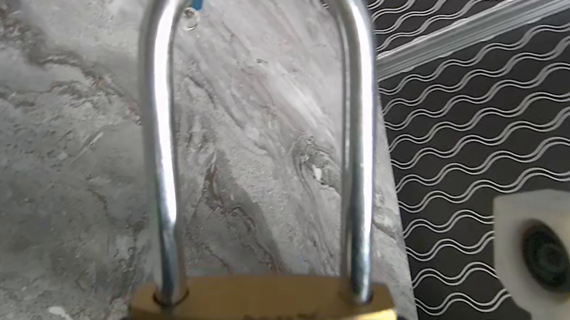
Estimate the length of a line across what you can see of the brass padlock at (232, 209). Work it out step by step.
Real size ≈ 4.6 cm
Edges: (152, 209), (372, 209)
Size in the image = 372 − 152 = 220 px
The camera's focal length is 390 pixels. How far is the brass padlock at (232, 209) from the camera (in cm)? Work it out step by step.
Distance = focal length × real size / size in the image = 390 × 4.6 / 220 = 8.2 cm
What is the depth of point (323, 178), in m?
0.49
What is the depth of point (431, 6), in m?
0.75
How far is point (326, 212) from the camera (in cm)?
47.5
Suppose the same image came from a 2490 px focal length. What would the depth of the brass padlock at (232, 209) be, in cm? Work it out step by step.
Distance = focal length × real size / size in the image = 2490 × 4.6 / 220 = 52.1 cm
